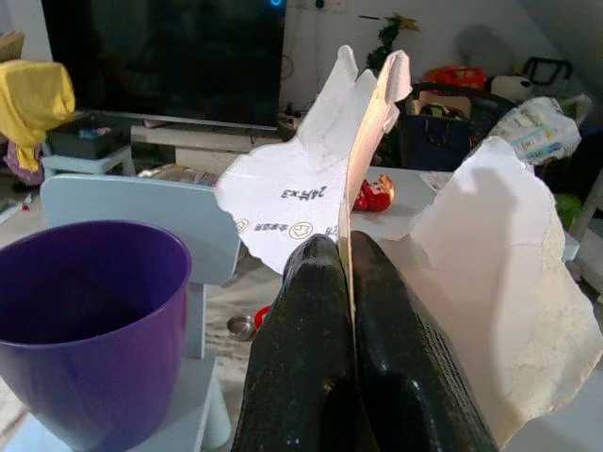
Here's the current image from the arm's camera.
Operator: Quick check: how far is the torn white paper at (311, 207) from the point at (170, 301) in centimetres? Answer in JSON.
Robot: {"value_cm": 41.9}
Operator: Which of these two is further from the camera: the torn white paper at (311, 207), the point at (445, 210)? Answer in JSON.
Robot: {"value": "torn white paper at (311, 207)"}
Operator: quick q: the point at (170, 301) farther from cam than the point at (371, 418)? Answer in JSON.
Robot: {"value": true}
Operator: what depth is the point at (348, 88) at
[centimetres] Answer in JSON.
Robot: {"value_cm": 17.6}
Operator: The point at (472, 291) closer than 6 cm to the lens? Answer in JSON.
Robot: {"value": false}
